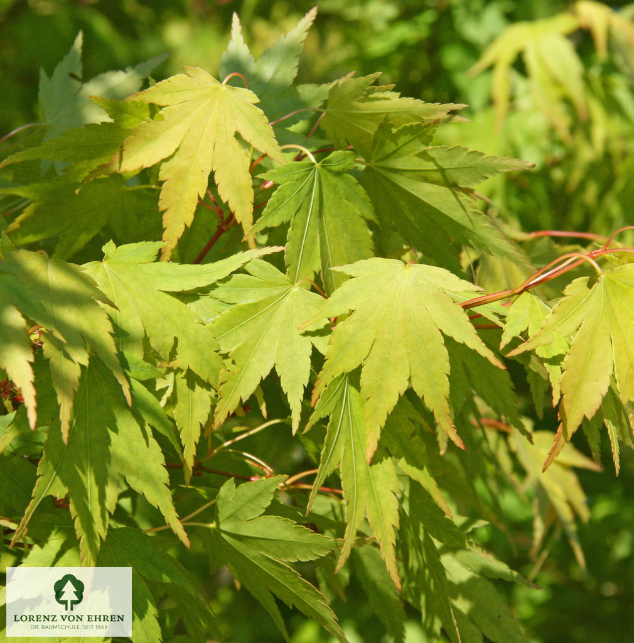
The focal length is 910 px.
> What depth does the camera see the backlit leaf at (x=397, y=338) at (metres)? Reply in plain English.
The camera is separated from the backlit leaf at (x=397, y=338) by 0.282 metres.
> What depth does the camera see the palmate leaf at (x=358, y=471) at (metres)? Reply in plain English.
The camera is separated from the palmate leaf at (x=358, y=471) by 0.284 metres.
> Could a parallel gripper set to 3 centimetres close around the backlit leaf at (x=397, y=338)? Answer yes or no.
No
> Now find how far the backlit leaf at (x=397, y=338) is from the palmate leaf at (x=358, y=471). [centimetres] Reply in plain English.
Taking depth into account, the palmate leaf at (x=358, y=471) and the backlit leaf at (x=397, y=338) are 4.3 centimetres apart.
